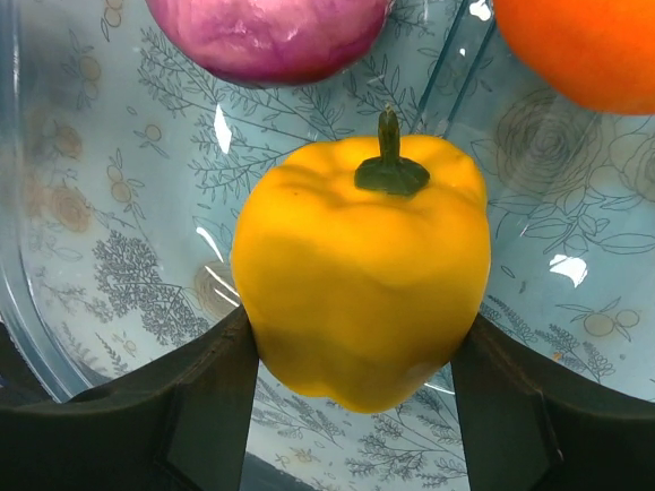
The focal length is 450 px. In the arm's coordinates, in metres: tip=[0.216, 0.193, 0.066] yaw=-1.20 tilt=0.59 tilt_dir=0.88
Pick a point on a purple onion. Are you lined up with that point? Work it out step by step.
Purple onion: at (257, 32)
Spot straight below the gripper: (358, 312)
Offset right in the picture ≈ -0.025 m
Offset up in the picture ≈ 0.085 m
Picture right, in the arm's axes = (cos(yaw), sin(yaw)) = (cos(-1.20), sin(-1.20)) = (0.362, -0.932)
Picture up, in the arm's axes = (-sin(yaw), cos(yaw)) = (0.932, 0.362)
Move = offset right × picture right + offset up × picture up = -0.025 × (0.362, -0.932) + 0.085 × (0.932, 0.362) = (0.070, 0.054) m
Goal = tip + move = (0.216, 0.193) + (0.070, 0.054) = (0.286, 0.247) m
Length of the move = √(0.070² + 0.054²) = 0.088 m
Lined up (within 0.02 m)? 0.088 ≥ 0.02, so no
